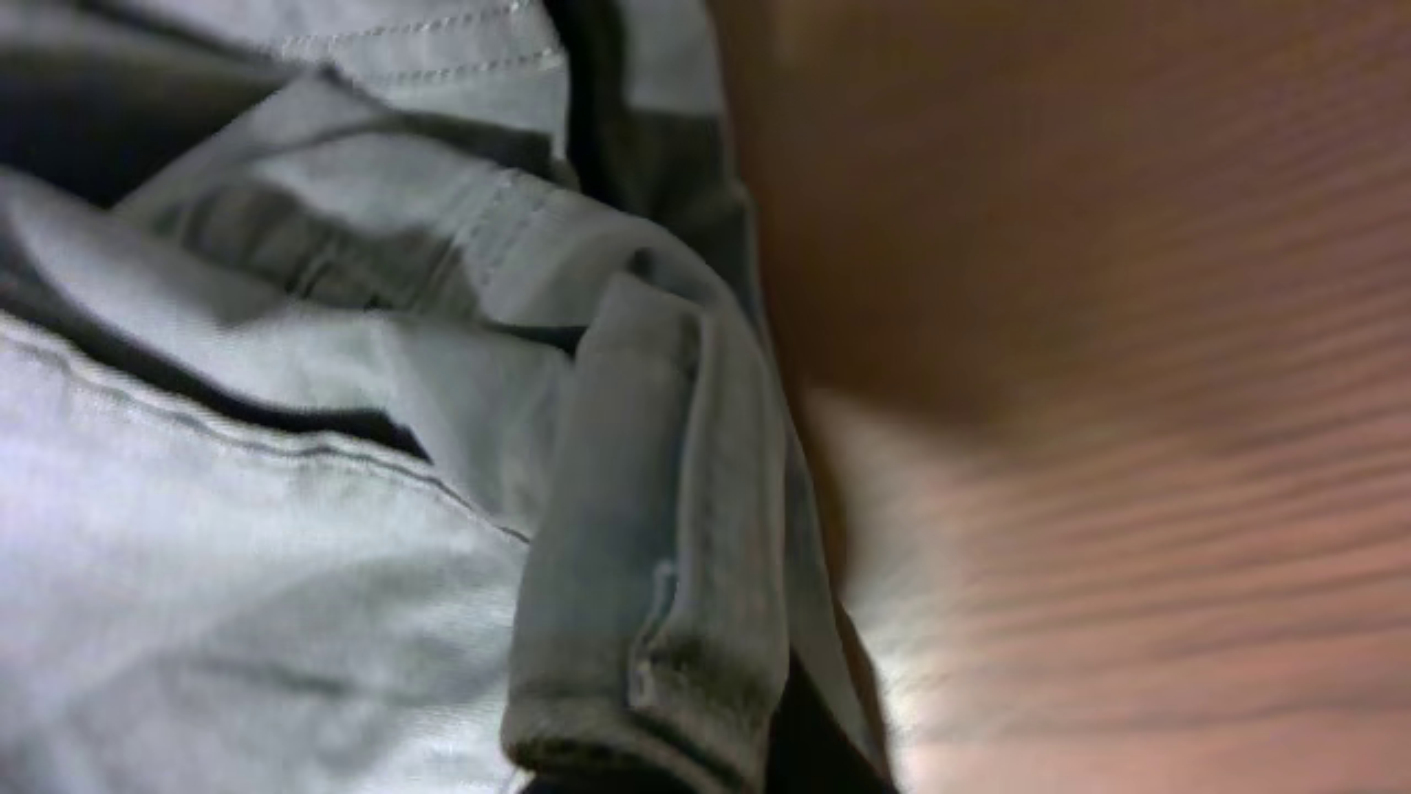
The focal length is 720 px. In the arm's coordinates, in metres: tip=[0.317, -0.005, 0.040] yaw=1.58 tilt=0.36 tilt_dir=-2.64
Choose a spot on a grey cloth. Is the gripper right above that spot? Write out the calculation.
Grey cloth: at (408, 526)
Going straight down, the gripper lands at: (747, 529)
Error right in the picture ≈ -0.086 m
Error up in the picture ≈ -0.007 m
Picture right, in the arm's axes = (cos(yaw), sin(yaw)) = (cos(1.58), sin(1.58)) = (-0.009, 1.000)
Picture up, in the arm's axes = (-sin(yaw), cos(yaw)) = (-1.000, -0.009)
Move = error right * picture right + error up * picture up = -0.086 * (-0.009, 1.000) + (-0.007) * (-1.000, -0.009) = (0.008, -0.086) m
Target = tip + move = (0.317, -0.005) + (0.008, -0.086) = (0.325, -0.091) m
Length of the move = sqrt(0.008^2 + (-0.086)^2) = 0.086 m
Lined up (within 0.02 m)? 0.086 >= 0.02, so no
